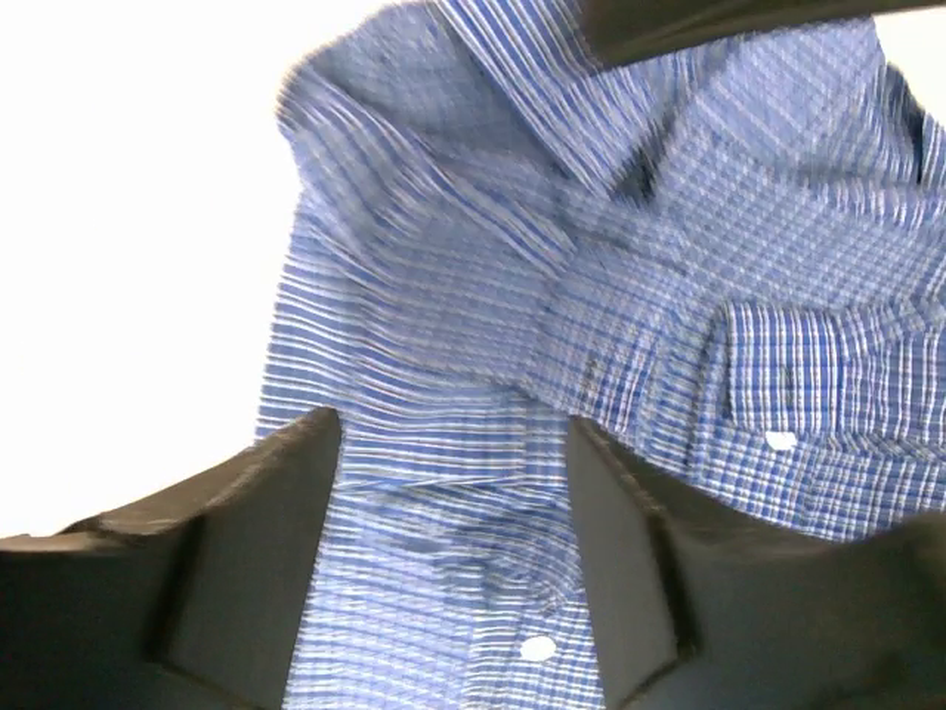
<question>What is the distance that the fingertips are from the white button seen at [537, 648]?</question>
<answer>18.3 centimeters</answer>
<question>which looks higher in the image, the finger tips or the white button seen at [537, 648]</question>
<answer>the finger tips</answer>
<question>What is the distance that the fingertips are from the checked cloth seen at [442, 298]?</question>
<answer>9.0 centimeters</answer>
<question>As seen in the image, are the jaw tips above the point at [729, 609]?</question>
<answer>yes</answer>
